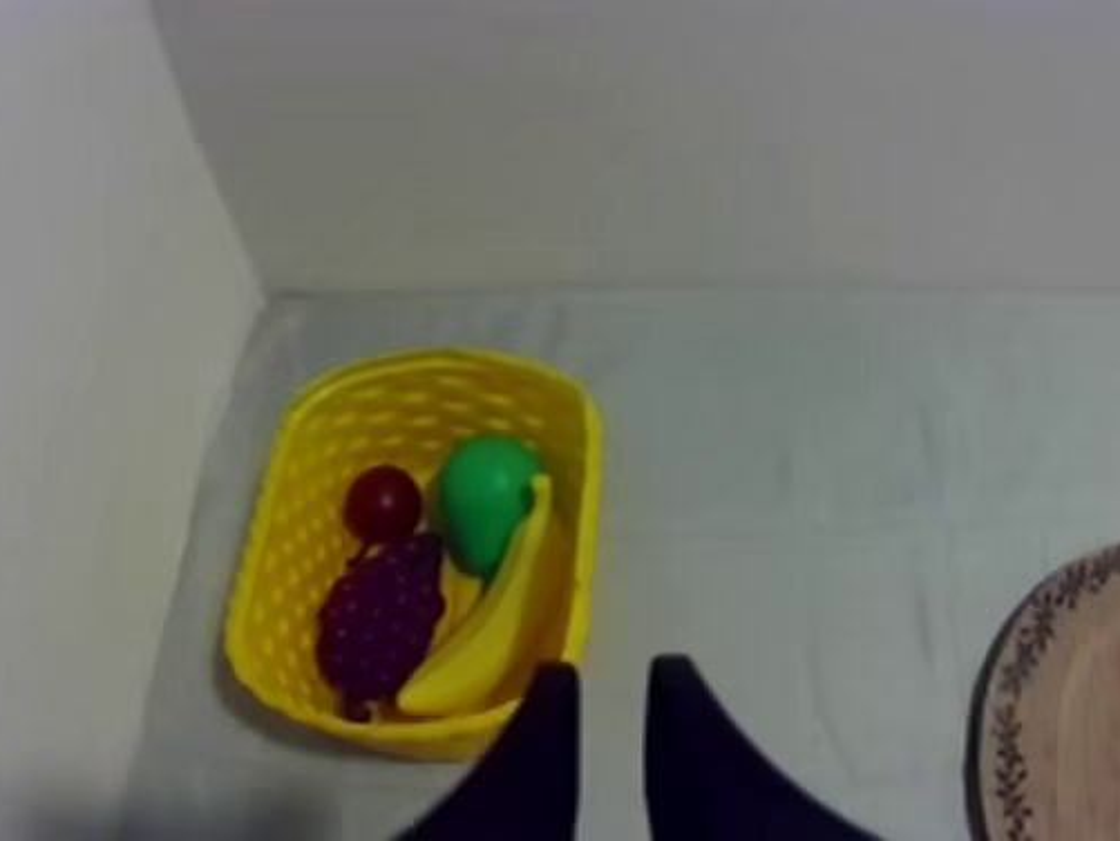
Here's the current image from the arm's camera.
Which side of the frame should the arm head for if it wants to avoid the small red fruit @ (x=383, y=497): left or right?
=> Right
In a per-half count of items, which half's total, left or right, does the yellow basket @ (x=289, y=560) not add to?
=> Right
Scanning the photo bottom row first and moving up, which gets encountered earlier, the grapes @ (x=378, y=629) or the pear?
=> The grapes
